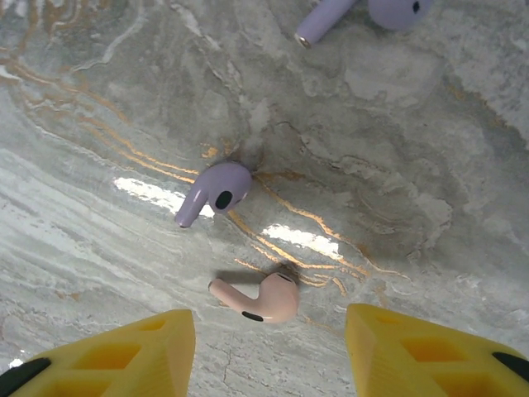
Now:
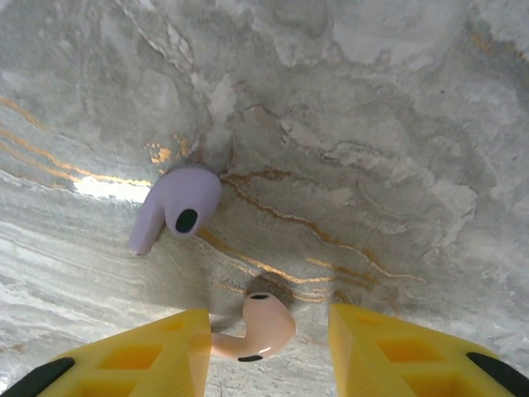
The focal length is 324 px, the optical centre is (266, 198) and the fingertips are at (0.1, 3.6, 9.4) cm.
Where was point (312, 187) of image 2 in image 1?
[321, 188]
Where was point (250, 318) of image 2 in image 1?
[262, 290]
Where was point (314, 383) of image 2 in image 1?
[309, 362]
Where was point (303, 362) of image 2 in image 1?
[301, 340]
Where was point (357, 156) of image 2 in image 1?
[357, 168]
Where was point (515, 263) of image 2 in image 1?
[485, 272]
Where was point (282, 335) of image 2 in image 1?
[286, 313]
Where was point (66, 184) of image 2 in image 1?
[136, 167]
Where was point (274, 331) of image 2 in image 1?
[280, 307]
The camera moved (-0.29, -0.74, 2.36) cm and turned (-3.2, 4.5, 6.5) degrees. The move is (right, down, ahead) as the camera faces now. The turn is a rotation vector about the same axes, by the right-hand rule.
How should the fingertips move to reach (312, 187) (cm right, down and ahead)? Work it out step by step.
Same point in image 1: (321, 188)
Lens distortion: small
Without the rotation = (321, 188) rotated by (3.2, -4.5, -6.5) degrees = (293, 165)
Shift in y = 165 - 187 = -22 px
Pixels from centre = 165 - 198 = -33 px
Depth = (focal length * move down - pixels from centre * move ahead) / shift = (324 * (-0.74) - (-33) * 2.36) / (-22) = (-239.76 - (-77.88)) / (-22) = -161.88 / (-22) = 7.4 cm
Right of the camera = (x - centre x) * depth / focal length = (312 - 266) * 7.4 / 324 = 1.1 cm
Down from the camera = (y - centre y) * depth / focal length = (187 - 198) * 7.4 / 324 = -0.3 cm
From the fingertips = (right, down, depth) - fingertips = (1.1, -0.3, 7.4) - (0.1, 3.6, 9.4) = (1.0, -3.9, -2.0) cm
Between the fingers? no
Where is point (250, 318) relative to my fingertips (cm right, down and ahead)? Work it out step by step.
Same point in image 1: (262, 290)
Lens distortion: small
Without the rotation = (262, 290) rotated by (3.2, -4.5, -6.5) degrees = (246, 272)
Shift in y = 272 - 318 = -46 px
Pixels from centre = 272 - 198 = 74 px
Depth = (focal length * move down - pixels from centre * move ahead) / shift = (324 * (-0.74) - 74 * 2.36) / (-46) = (-239.76 - 174.64) / (-46) = -414.4 / (-46) = 9.0 cm
Right of the camera = (x - centre x) * depth / focal length = (250 - 266) * 9.0 / 324 = -0.4 cm
Down from the camera = (y - centre y) * depth / focal length = (318 - 198) * 9.0 / 324 = 3.3 cm
From the fingertips = (right, down, depth) - fingertips = (-0.4, 3.3, 9.0) - (0.1, 3.6, 9.4) = (-0.5, -0.3, -0.4) cm
Between the fingers? yes
